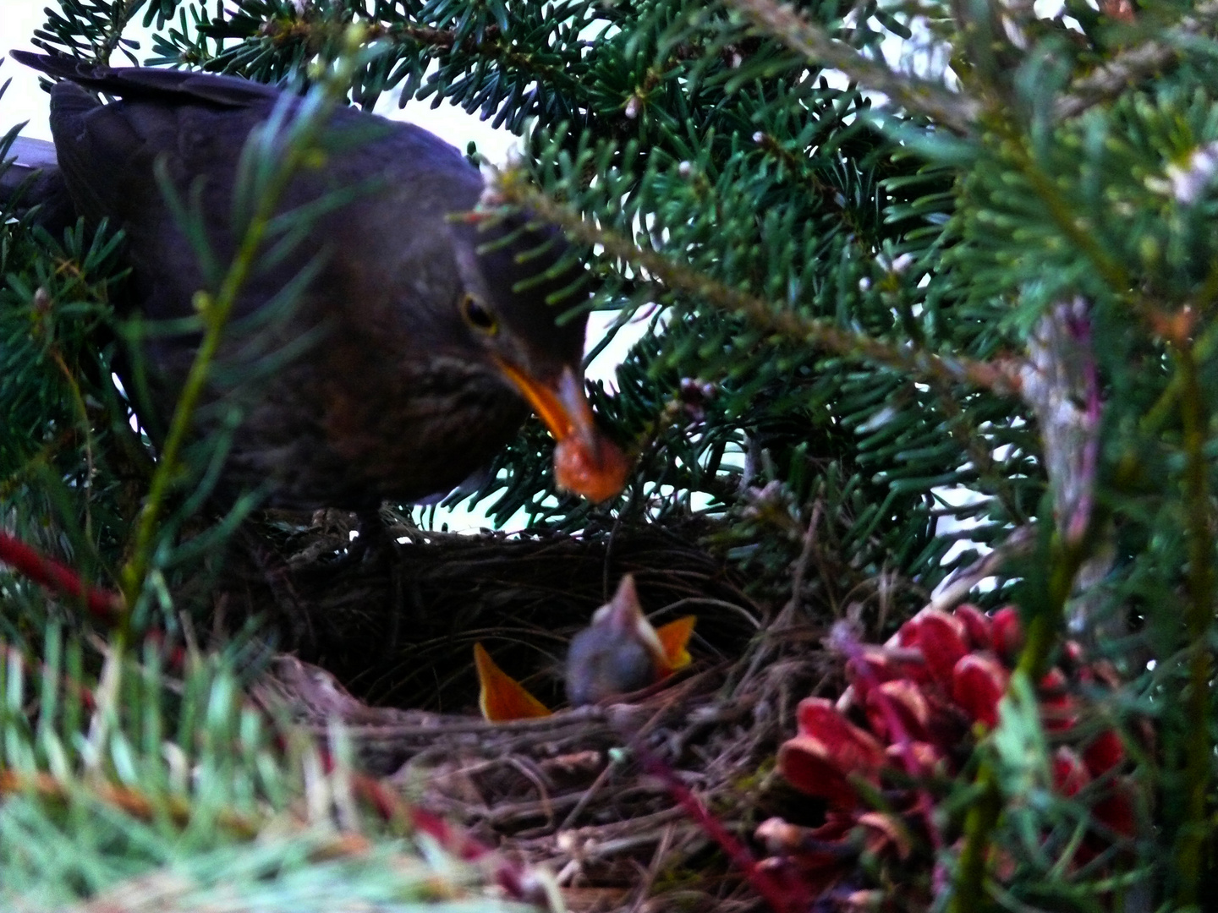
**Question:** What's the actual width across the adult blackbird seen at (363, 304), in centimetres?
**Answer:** 8.5 centimetres

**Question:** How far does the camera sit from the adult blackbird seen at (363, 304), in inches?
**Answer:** 18.1 inches

